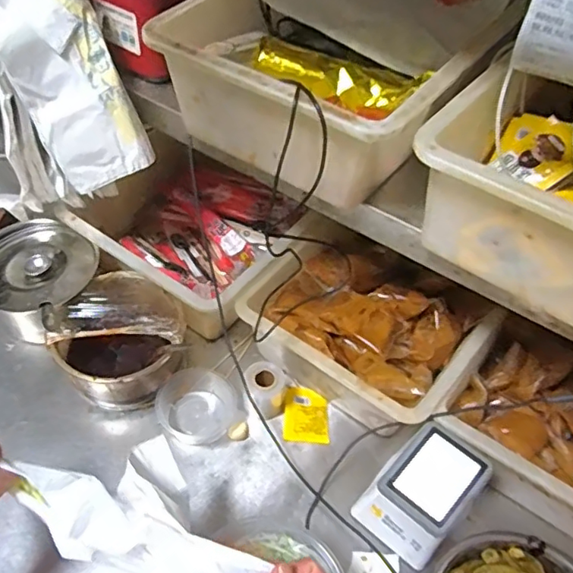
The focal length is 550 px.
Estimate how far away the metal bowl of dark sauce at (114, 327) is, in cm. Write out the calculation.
Edge pixels: (45, 328), (186, 328)
Real size ≈ 19.3 cm
Size in pixels = 186 − 45 = 141 px
Distance from the camera = focal length × real size / size in pixels = 550 × 19.3 / 141 = 75.3 cm
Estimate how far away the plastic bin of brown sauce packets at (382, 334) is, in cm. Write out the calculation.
Edge pixels: (277, 259), (466, 384)
Real size ≈ 30.3 cm
Size in pixels = √((466 − 277)² + (384 − 259)²) = 227 px
Distance from the camera = focal length × real size / size in pixels = 550 × 30.3 / 227 = 73.4 cm
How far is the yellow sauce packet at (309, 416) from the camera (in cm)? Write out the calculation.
Edge pixels: (306, 387), (306, 444)
Real size ≈ 7.6 cm
Size in pixels = 444 − 387 = 57 px
Distance from the camera = focal length × real size / size in pixels = 550 × 7.6 / 57 = 73.3 cm
